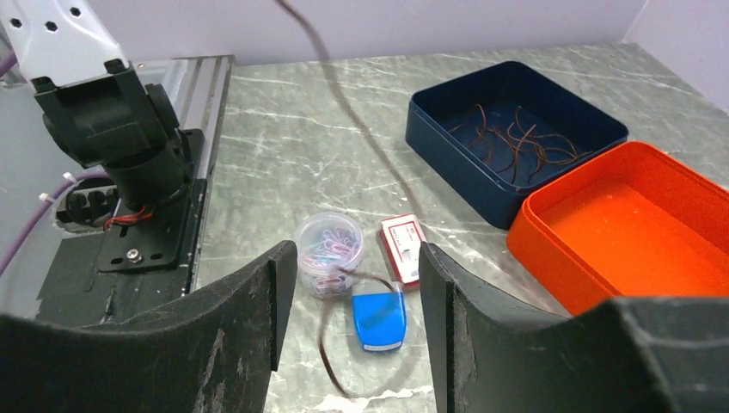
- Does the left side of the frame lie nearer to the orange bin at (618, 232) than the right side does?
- No.
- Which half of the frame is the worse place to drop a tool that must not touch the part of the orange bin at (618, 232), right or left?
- Right.
